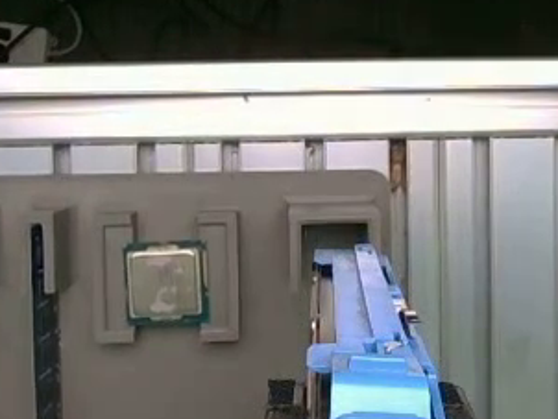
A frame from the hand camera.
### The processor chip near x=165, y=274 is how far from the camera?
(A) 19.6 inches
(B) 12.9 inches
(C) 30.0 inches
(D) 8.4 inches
B

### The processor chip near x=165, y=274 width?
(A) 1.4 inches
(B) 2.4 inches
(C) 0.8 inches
A

